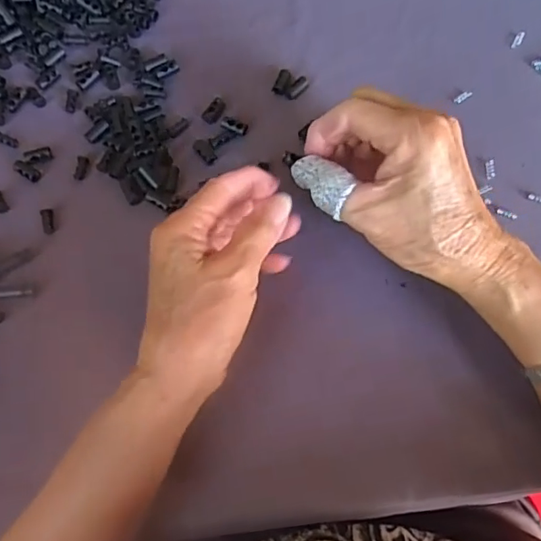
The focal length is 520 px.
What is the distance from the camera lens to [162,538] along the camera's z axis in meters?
0.290

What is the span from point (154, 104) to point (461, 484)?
325 mm

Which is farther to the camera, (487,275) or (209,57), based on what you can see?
(209,57)

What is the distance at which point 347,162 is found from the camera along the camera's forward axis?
1.023 ft

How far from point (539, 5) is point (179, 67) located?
0.939ft

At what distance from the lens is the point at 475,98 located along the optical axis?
381mm

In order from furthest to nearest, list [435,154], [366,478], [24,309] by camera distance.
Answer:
[24,309] > [366,478] > [435,154]

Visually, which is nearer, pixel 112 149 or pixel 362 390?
pixel 362 390

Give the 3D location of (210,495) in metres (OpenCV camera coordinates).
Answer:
(-0.035, 0.131, 0.301)

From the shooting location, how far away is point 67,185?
36.2 centimetres

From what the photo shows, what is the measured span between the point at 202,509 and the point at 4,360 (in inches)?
6.09

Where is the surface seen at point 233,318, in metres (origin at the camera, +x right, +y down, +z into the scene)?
(-0.018, 0.024, 0.257)

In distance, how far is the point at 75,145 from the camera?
37.2 centimetres

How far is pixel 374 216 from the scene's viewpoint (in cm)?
27.5

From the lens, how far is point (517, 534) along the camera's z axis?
0.379 metres

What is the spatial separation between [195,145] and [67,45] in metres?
0.136

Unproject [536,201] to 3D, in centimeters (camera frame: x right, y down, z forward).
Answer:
(18.4, -4.7, 35.7)

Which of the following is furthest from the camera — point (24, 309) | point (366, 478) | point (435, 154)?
point (24, 309)

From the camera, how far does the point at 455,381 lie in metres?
0.313

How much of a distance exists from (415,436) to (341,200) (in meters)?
0.147

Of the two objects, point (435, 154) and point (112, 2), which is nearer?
point (435, 154)

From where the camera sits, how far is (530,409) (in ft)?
1.012

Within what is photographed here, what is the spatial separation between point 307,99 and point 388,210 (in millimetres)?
147
